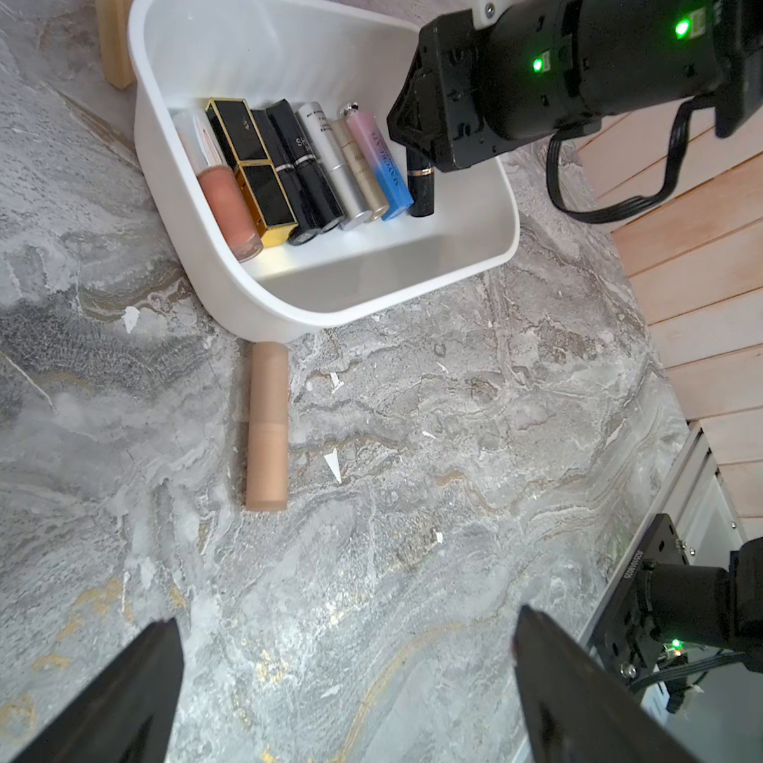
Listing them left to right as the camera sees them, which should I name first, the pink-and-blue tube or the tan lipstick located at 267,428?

the tan lipstick

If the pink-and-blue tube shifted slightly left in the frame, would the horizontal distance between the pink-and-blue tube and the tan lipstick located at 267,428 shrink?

yes

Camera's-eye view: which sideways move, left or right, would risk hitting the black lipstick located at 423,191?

right

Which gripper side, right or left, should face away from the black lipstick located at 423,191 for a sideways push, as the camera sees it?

left

